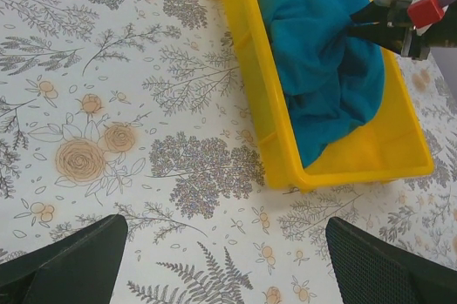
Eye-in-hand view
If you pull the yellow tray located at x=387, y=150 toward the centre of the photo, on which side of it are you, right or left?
left
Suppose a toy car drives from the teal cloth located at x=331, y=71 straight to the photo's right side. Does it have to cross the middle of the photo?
no
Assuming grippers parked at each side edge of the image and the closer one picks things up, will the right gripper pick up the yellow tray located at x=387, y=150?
yes
